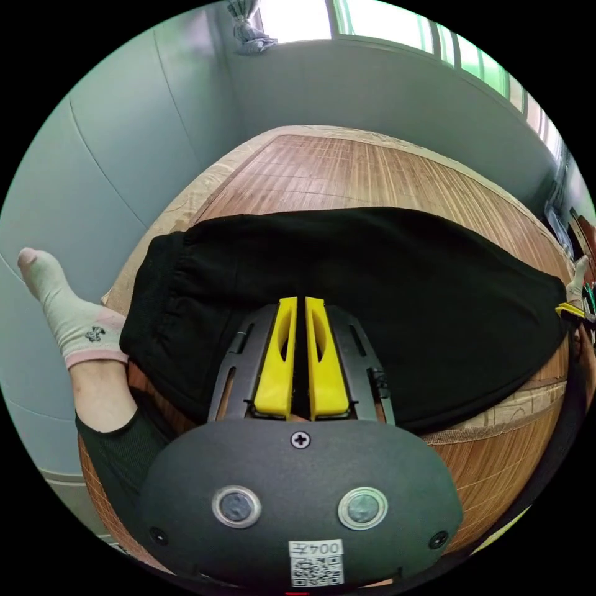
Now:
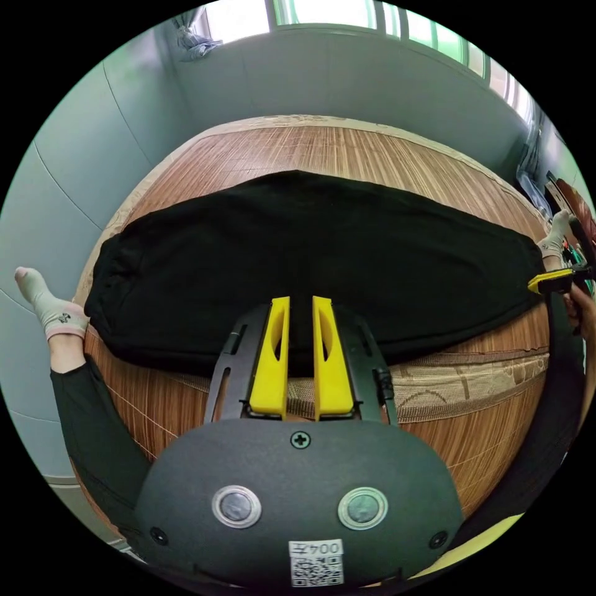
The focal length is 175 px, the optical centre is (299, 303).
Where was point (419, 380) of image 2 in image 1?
[519, 401]
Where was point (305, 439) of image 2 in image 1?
on the gripper
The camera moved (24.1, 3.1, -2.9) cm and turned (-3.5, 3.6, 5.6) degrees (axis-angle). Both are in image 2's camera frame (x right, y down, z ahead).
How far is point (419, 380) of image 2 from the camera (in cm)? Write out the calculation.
In image 1: (519, 401)
Lens distortion: too large to triangulate
Depth ≈ 16.9 cm
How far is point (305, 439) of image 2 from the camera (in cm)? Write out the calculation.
In image 1: it moves with the camera, so can't triangulate
Depth ≈ 4.8 cm
